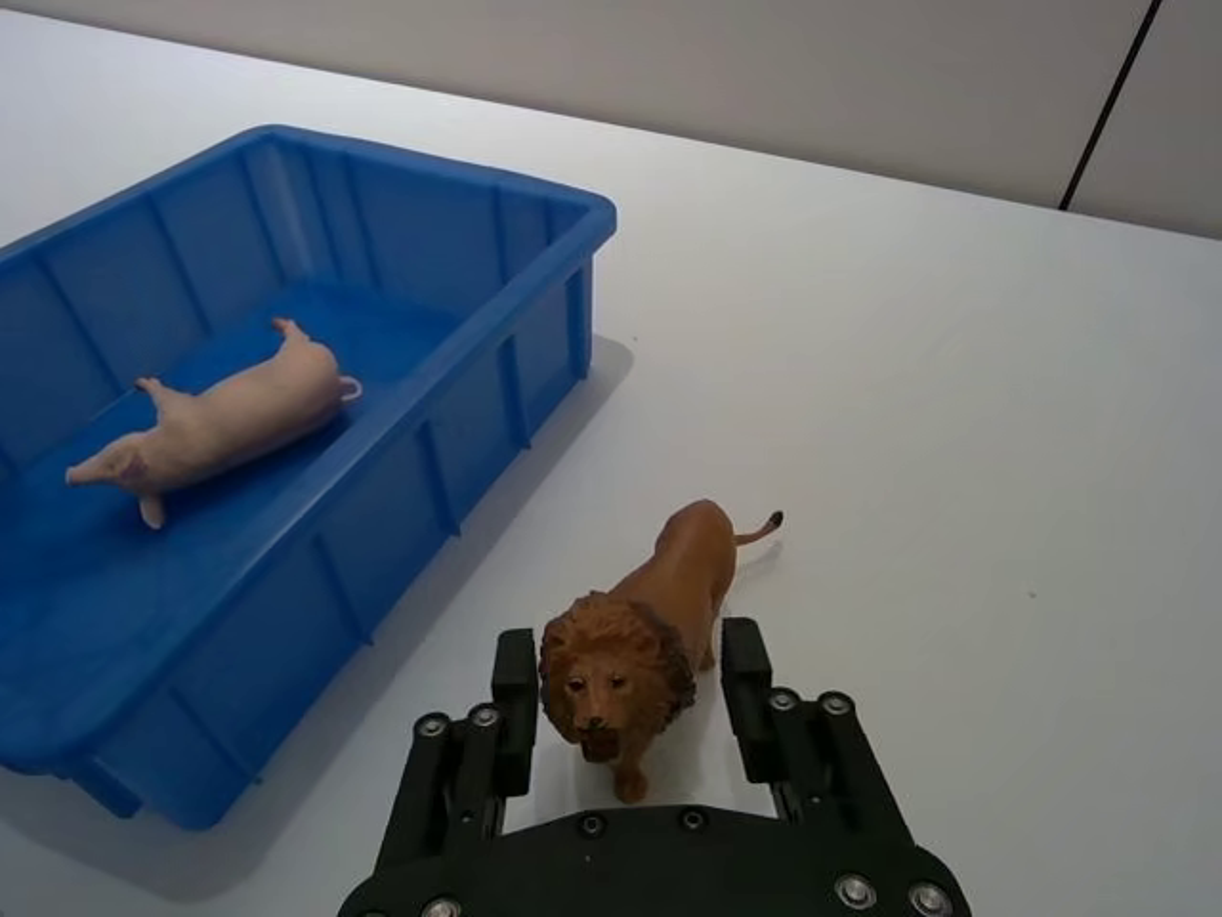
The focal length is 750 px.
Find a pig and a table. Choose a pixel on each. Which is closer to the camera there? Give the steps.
Pig: pixel (226, 423), depth ≈ 26.2 cm
Table: pixel (991, 346), depth ≈ 33.4 cm
Compare the depths: 26.2 < 33.4
Closer to the camera: pig
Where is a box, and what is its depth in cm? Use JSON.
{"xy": [442, 176], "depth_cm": 29.8}
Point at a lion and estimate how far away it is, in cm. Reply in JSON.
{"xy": [659, 600], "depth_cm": 17.5}
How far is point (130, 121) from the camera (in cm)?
51.5
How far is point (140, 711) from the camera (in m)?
0.15
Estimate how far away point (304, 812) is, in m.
0.19
